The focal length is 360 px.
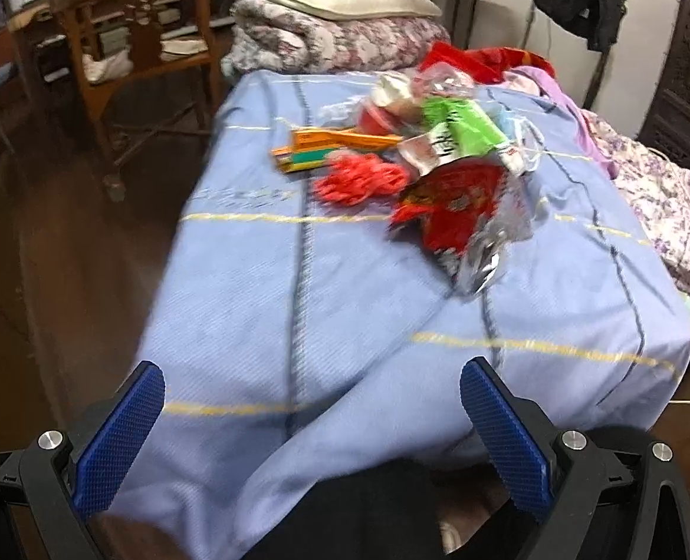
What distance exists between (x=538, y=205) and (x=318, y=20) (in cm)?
94.8

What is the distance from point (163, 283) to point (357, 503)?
0.19m

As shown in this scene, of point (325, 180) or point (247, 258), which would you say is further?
point (325, 180)

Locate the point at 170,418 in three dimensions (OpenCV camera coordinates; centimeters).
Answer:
(-10.1, 8.4, 18.6)

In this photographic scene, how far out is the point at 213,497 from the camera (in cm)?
20.8

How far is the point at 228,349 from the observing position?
0.21 meters

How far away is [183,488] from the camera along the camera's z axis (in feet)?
0.67

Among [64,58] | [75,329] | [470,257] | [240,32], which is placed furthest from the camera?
[64,58]

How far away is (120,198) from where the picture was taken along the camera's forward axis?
1026mm

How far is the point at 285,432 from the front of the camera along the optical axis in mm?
206

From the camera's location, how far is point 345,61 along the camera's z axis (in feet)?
3.11

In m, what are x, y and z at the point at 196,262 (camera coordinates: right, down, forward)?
(-0.106, -0.012, 0.245)

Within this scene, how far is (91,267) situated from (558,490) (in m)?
1.10

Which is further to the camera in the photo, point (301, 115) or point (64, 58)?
point (64, 58)

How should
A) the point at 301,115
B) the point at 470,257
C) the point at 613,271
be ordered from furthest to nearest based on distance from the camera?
the point at 301,115, the point at 613,271, the point at 470,257

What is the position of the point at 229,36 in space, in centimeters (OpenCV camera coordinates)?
(-86.1, -188.1, 223.7)

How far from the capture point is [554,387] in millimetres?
205

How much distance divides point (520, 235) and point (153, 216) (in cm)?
105.8

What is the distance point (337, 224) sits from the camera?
282 mm

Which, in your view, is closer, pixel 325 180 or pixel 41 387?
pixel 325 180

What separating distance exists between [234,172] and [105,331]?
678 millimetres

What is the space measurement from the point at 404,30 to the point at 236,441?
1.35 m

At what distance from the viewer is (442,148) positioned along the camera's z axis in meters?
0.28
